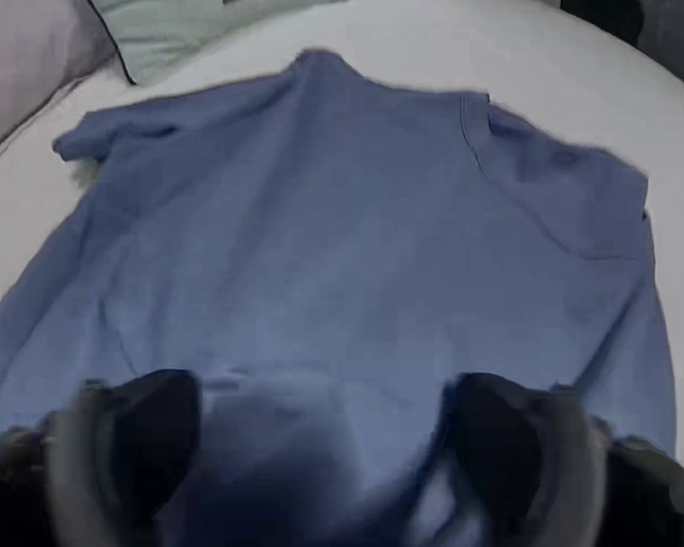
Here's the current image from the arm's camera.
Which is nearest the camera out of the point at (134,112) and the point at (195,406)? Tell me briefly.
That's the point at (195,406).

How far does the camera sit from the point at (542,218), in metres? Tell me briefly.
The depth is 0.149 m.

Which one is more distant from the lens: the point at (246,226) or the point at (168,398)? Tell me briefly.
Farther: the point at (246,226)

Can you tell how far the point at (587,137) is from the camera, in metres? Tell me briefly.
The camera is 0.203 m from the point at (587,137).

Camera-to-point at (134,154) range, in metres? Tell me briefly.
Estimated at 0.155 m.

